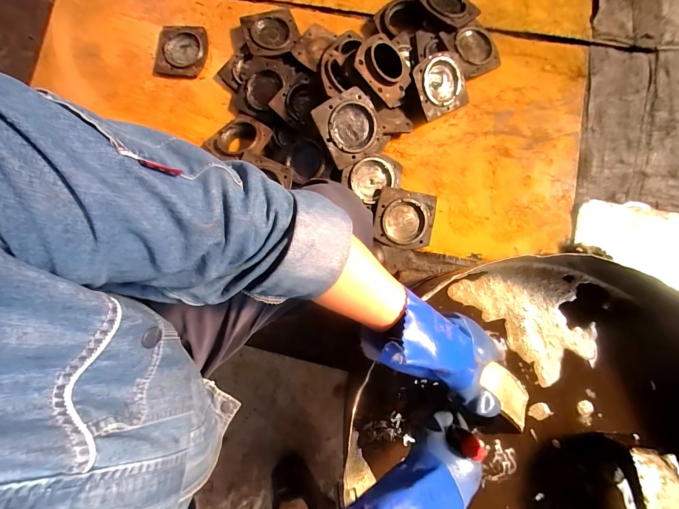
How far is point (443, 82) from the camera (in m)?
0.88
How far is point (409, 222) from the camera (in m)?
0.81
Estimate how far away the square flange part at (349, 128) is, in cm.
79.8
